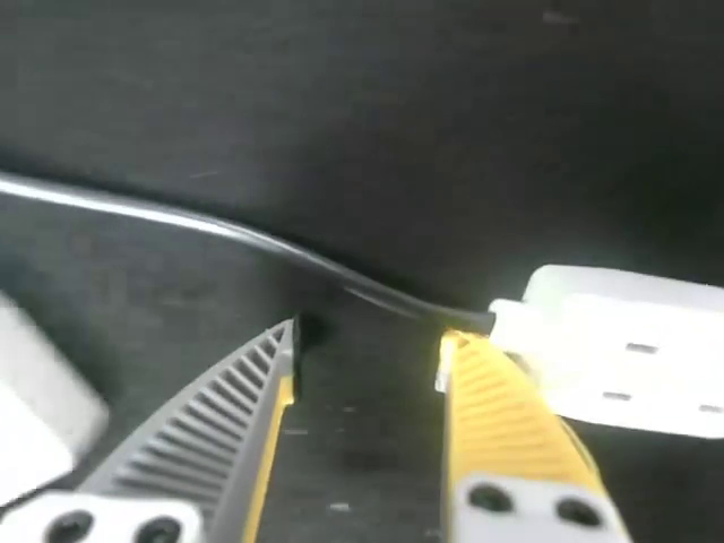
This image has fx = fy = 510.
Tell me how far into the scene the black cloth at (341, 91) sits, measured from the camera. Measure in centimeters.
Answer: approx. 10.6 cm
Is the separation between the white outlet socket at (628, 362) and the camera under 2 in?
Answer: nope
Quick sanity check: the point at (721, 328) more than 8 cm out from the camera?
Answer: yep
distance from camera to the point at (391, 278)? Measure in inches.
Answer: approx. 4.8 in
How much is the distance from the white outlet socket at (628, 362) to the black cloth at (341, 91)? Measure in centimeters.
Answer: approx. 8.7 cm
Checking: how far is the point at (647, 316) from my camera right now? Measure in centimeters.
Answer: approx. 11.1 cm
